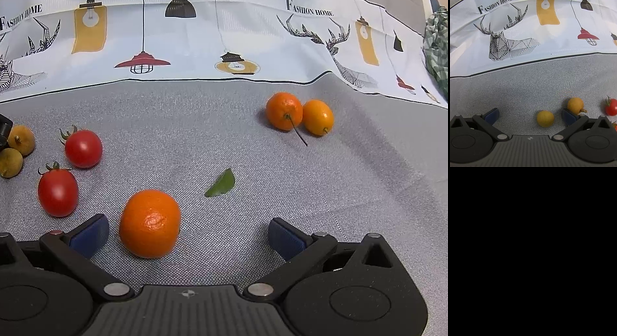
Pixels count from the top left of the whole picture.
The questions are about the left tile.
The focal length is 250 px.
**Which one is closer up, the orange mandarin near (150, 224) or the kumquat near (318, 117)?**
The orange mandarin

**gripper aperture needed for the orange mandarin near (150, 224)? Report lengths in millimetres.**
Roughly 32 mm

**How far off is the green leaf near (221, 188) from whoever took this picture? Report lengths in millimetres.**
Roughly 175 mm

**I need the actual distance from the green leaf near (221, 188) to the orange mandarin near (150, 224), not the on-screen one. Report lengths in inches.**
Roughly 2.8 in

